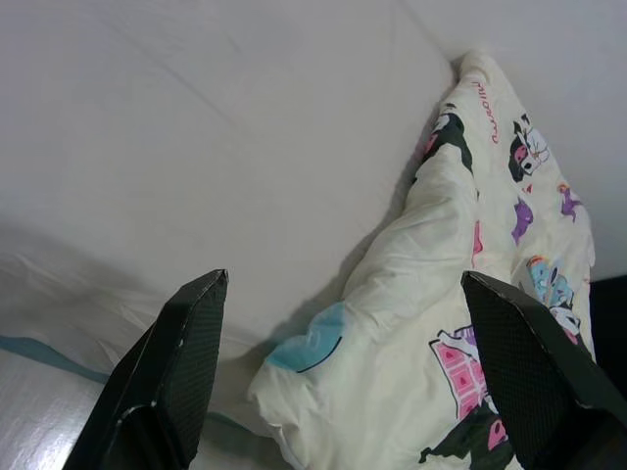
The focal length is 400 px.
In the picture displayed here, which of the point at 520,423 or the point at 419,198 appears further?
the point at 419,198

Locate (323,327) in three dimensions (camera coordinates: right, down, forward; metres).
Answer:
(0.005, 0.087, 0.322)

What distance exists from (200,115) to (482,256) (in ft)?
1.378

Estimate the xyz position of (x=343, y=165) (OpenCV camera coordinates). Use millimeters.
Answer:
(31, -72, 462)

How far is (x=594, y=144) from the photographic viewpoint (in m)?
0.936

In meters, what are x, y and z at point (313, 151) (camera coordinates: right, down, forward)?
(-0.005, -0.085, 0.438)

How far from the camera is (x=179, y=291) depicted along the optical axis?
0.302 feet

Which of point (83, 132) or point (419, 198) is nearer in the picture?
point (83, 132)

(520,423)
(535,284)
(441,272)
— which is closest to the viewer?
(520,423)

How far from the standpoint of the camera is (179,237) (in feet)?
1.014

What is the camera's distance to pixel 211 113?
0.366 metres

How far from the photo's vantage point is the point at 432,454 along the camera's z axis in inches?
15.09

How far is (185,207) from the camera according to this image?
31.9 cm

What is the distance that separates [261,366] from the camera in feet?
1.042

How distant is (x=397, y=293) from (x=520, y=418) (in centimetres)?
29.1

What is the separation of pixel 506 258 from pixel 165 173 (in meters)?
0.565

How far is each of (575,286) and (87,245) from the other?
967 millimetres

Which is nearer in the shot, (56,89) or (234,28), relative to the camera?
(56,89)

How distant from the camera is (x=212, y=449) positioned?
691 millimetres

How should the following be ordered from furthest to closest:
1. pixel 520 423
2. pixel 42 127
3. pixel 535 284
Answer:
pixel 535 284
pixel 42 127
pixel 520 423

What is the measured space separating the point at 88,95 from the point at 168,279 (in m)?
0.160

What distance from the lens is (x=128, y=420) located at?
0.062 metres

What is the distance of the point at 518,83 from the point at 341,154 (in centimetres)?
63.6
